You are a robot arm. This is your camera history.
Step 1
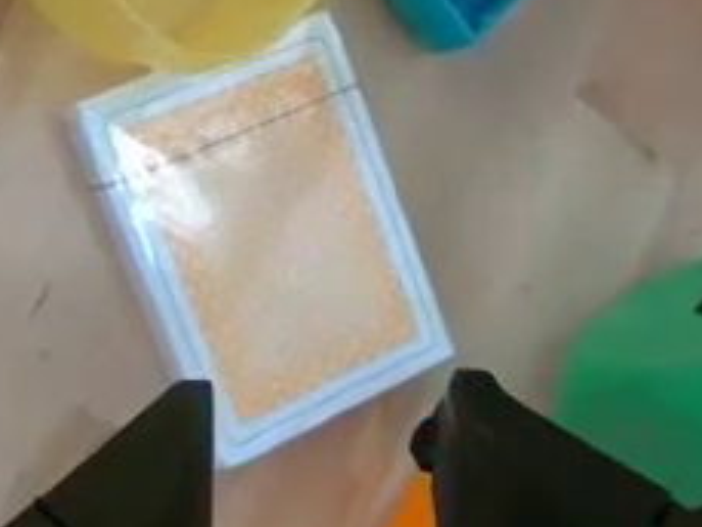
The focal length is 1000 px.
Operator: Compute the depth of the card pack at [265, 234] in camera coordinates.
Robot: roughly 228 millimetres
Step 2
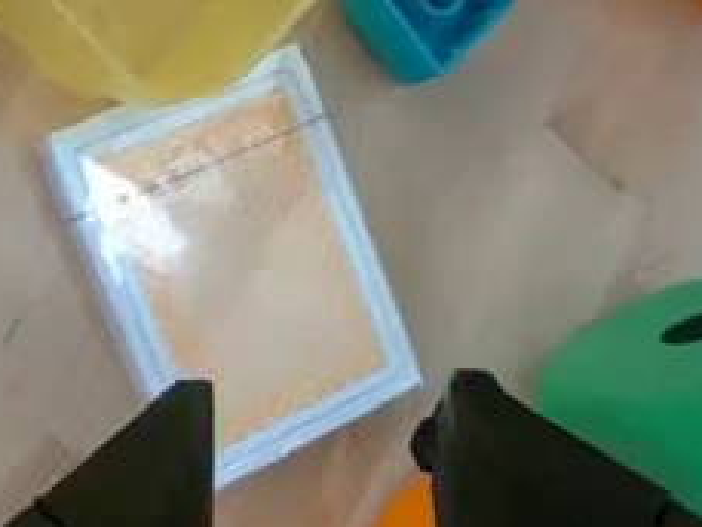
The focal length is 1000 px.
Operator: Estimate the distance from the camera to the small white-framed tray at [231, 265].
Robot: roughly 228 millimetres
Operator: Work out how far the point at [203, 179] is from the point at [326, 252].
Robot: roughly 35 millimetres
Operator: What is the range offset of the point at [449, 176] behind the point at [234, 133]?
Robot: roughly 49 millimetres
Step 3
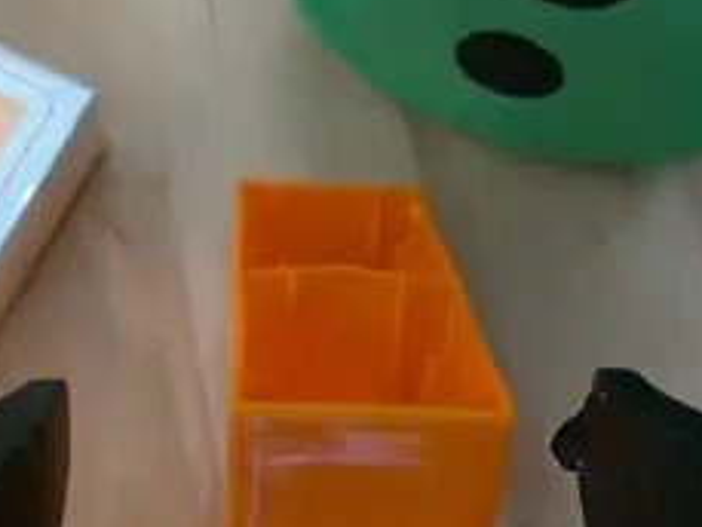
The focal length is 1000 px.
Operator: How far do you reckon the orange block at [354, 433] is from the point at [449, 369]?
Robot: roughly 21 millimetres
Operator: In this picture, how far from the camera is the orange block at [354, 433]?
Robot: roughly 109 millimetres
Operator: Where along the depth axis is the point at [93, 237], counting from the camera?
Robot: roughly 167 millimetres
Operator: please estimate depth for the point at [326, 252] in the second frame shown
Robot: roughly 240 millimetres
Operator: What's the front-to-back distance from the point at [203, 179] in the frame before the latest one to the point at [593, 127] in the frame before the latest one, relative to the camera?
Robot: roughly 74 millimetres
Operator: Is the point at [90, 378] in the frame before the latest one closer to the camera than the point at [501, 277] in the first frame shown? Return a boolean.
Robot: true
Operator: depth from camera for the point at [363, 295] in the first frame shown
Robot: roughly 239 millimetres
